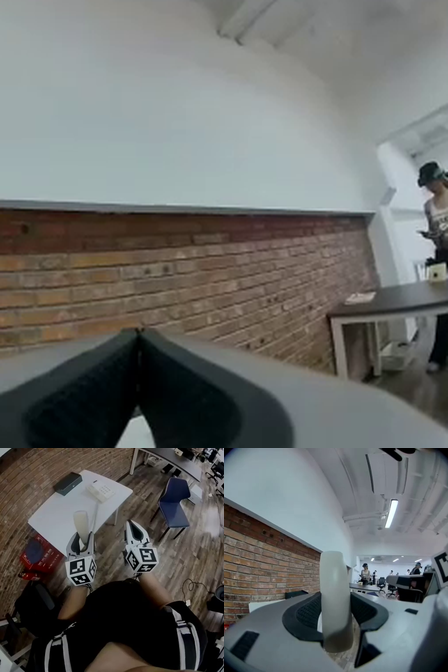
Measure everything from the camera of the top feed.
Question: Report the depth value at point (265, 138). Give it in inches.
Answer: The camera sees point (265, 138) at a depth of 65.9 inches.

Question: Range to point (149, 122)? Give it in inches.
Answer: The range from the camera to point (149, 122) is 41.5 inches.

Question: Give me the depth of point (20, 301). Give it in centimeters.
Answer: From the viewpoint of this photo, point (20, 301) is 65.9 centimeters away.

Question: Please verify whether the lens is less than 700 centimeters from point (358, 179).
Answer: yep

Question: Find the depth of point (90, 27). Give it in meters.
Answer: Point (90, 27) lies at roughly 0.976 meters from the camera.

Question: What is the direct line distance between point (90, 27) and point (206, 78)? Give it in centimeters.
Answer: The 3D distance between point (90, 27) and point (206, 78) comes to 71.5 centimeters.

